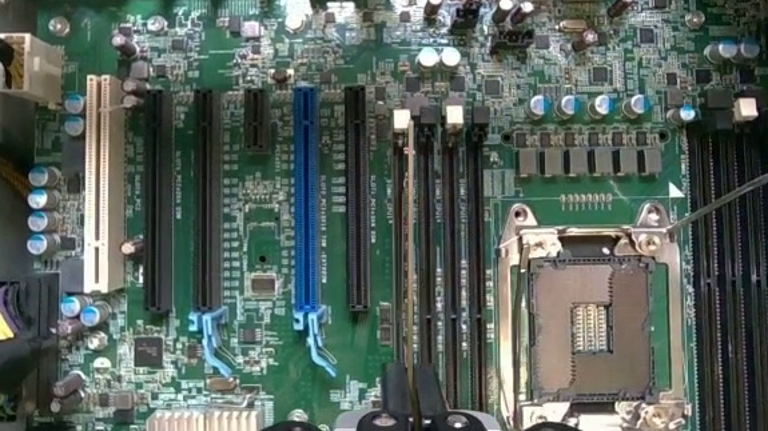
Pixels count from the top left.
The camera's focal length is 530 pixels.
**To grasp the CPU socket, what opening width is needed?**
7.8 centimeters

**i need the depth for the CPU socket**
21.7 centimeters

